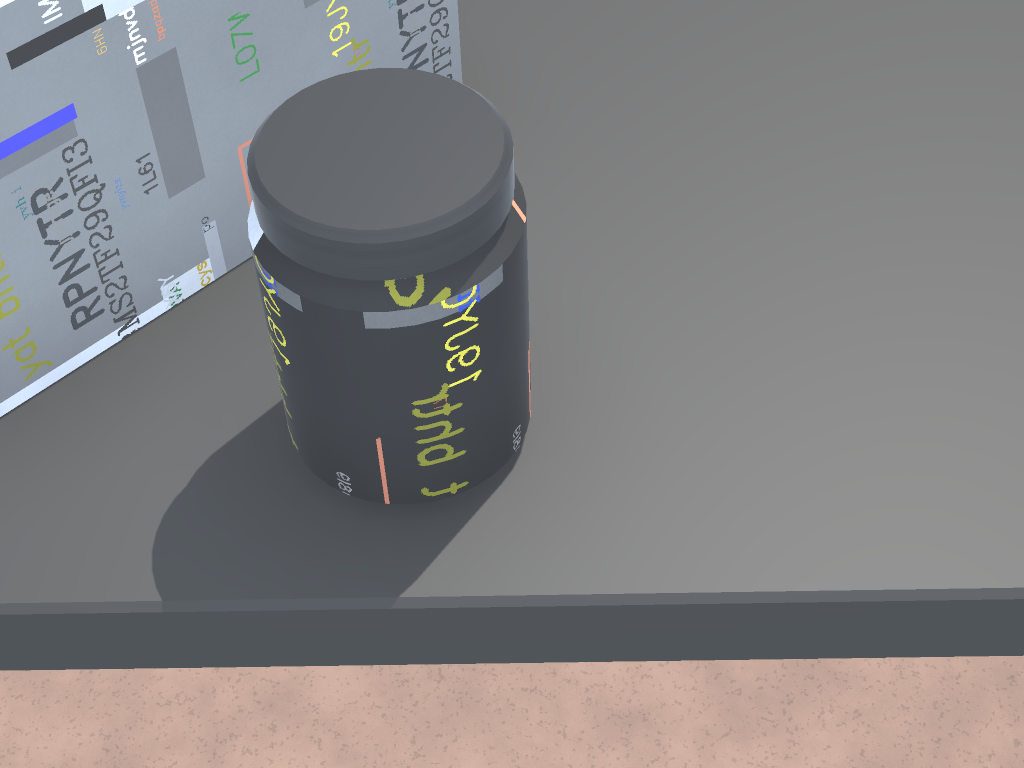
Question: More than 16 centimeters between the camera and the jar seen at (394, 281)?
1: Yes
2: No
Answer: 1

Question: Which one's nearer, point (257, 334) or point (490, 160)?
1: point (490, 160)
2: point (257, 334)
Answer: 1

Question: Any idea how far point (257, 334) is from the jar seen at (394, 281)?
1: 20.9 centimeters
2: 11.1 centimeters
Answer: 2

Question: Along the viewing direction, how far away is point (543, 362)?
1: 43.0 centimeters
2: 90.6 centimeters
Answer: 1

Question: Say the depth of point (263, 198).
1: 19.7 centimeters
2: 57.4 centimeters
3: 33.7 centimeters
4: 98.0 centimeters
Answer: 3

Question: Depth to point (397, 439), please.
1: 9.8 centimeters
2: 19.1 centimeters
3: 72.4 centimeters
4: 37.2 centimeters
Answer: 4

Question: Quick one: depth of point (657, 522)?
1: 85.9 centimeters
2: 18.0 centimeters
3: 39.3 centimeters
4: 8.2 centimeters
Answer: 3

